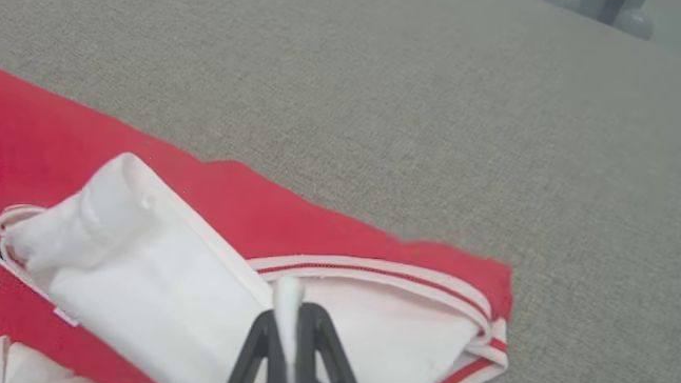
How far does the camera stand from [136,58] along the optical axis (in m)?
0.271

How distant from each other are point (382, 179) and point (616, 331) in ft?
0.349

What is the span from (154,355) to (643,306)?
18.1 cm

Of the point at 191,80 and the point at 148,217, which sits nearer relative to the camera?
the point at 148,217

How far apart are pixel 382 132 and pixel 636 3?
0.451 m

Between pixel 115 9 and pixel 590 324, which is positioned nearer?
pixel 590 324

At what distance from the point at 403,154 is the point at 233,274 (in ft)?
0.430

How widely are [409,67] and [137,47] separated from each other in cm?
14.7

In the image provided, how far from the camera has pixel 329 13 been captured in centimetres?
31.1

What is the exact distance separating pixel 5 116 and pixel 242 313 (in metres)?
0.177

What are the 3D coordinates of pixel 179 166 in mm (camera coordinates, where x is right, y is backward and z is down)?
(-69, -216, -11)

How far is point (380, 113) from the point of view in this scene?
0.845 feet

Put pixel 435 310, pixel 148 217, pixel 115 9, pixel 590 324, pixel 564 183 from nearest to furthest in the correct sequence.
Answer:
1. pixel 148 217
2. pixel 435 310
3. pixel 590 324
4. pixel 564 183
5. pixel 115 9

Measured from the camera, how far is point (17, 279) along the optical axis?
18.5 cm

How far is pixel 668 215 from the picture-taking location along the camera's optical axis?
0.236 m

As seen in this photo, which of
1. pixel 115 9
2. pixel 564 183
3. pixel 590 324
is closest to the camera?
pixel 590 324

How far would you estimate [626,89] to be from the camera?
0.953 feet

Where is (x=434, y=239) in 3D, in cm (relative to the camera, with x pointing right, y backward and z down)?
(3.7, -21.3, 2.0)

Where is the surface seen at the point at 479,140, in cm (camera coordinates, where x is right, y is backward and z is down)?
(6.4, -25.3, -2.3)

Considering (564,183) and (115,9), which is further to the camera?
(115,9)

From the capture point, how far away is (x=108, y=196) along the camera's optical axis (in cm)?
13.2

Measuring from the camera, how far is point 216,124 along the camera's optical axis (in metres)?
0.243

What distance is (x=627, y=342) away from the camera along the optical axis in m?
0.195
